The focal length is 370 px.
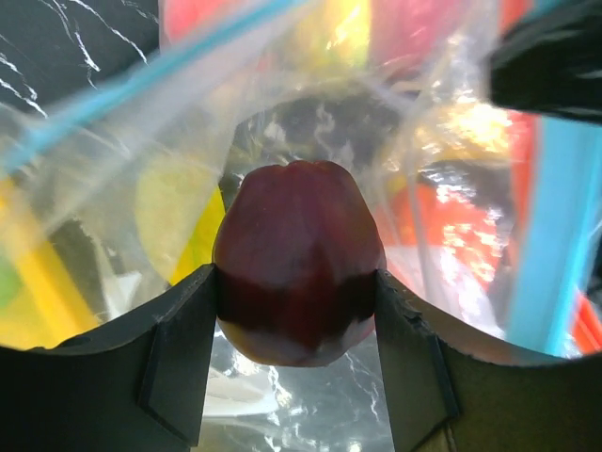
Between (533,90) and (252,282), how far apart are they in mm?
92

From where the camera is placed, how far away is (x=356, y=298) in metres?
0.128

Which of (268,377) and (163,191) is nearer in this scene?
(163,191)

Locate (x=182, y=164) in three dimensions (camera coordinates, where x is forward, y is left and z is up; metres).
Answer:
(0.280, 0.091, 0.050)

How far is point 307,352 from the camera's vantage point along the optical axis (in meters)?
0.125

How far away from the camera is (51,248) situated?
26.1 centimetres

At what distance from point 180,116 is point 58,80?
0.085 meters

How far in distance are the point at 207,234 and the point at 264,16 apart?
0.158 meters

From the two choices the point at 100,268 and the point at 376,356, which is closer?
the point at 100,268

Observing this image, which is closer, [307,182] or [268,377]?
[307,182]

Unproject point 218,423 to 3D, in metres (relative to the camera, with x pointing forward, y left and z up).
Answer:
(0.306, 0.070, -0.163)

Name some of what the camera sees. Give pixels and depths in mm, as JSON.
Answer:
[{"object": "blue-teal zip strip", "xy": [122, 94], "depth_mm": 266}, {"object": "dark red fruit", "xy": [299, 254], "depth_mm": 120}]

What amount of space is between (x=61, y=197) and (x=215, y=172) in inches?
4.40

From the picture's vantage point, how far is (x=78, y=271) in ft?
0.888

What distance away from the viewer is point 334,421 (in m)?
0.329

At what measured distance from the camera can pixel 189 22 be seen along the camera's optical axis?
215 mm

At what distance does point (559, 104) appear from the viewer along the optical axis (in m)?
0.069

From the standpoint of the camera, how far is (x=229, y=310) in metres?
0.130
